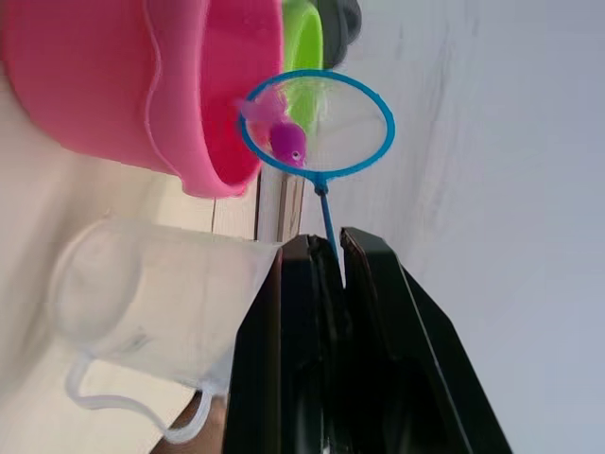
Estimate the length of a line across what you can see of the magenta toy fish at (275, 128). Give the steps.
True span ≈ 3.6 cm
Endpoints: (257, 96), (298, 166)
Span in pixels = √((298 − 257)² + (166 − 96)²) = 81 px
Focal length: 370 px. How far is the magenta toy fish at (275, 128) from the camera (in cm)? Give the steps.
Depth = focal length × true span / span in pixels = 370 × 3.6 / 81 = 16.4 cm
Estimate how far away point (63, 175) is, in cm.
19.7
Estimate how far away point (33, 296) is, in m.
0.199
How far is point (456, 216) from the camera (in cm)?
61.6
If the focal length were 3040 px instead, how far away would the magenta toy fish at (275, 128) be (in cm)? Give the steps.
Depth = focal length × true span / span in pixels = 3040 × 3.6 / 81 = 135.1 cm
